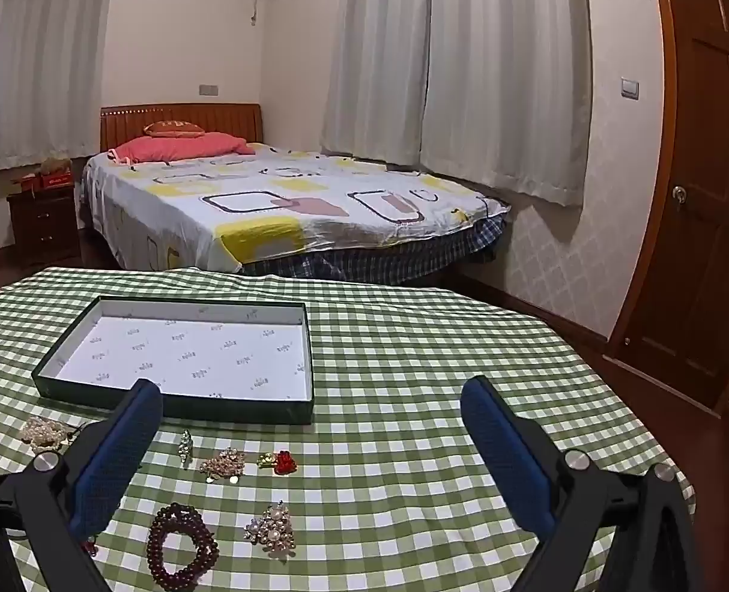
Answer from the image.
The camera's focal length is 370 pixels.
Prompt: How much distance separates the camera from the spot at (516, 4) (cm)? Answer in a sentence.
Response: From the lens, the spot at (516, 4) is about 123.5 cm away.

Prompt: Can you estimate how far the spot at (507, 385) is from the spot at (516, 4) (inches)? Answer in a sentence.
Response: The real-world distance between the spot at (516, 4) and the spot at (507, 385) is approximately 69.5 in.

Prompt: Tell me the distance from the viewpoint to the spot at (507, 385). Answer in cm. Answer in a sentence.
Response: Measured from the camera, the spot at (507, 385) is 47.0 cm away.

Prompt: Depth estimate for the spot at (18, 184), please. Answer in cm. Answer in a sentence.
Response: From the viewpoint of this photo, the spot at (18, 184) is 136.3 cm away.

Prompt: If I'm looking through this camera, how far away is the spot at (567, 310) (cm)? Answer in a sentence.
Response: From the viewpoint of this photo, the spot at (567, 310) is 163.6 cm away.

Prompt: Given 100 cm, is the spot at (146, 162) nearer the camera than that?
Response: No.

